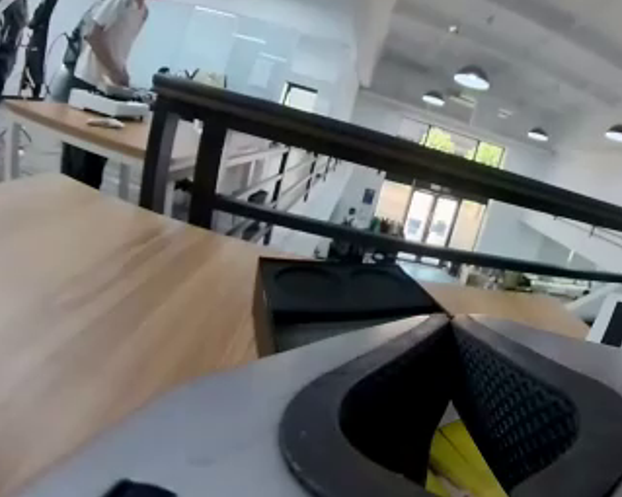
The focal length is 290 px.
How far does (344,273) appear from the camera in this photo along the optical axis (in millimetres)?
398

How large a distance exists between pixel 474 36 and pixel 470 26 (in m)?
0.214

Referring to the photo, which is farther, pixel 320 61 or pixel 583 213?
pixel 320 61

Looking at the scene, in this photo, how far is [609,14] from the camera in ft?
5.574

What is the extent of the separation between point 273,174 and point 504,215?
612.9 centimetres

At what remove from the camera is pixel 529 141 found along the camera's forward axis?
200.78 inches

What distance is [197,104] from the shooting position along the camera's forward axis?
0.622 m

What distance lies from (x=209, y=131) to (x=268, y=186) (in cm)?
130.2

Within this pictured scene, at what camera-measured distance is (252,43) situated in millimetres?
4628

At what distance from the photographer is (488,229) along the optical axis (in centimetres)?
614.8

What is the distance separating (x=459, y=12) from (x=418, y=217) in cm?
485.3

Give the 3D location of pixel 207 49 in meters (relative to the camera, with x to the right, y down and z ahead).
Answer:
(-2.069, -3.237, 4.701)

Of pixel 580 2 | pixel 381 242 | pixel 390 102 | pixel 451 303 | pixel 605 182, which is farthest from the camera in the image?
pixel 390 102

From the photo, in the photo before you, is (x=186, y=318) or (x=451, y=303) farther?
(x=451, y=303)

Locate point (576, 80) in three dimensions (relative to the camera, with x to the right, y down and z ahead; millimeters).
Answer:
(5017, -3205, 3519)

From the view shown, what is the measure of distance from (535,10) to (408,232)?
225.93 inches

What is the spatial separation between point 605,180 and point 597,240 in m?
1.355

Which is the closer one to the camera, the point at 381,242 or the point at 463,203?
the point at 381,242

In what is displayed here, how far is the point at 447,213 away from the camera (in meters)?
6.767

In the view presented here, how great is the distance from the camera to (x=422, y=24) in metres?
4.194

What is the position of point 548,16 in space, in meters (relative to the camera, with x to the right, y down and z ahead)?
(3.222, -3.386, 2.434)

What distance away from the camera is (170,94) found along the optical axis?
2.052 feet

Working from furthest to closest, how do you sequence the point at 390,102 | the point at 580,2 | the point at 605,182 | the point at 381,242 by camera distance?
the point at 390,102, the point at 605,182, the point at 580,2, the point at 381,242
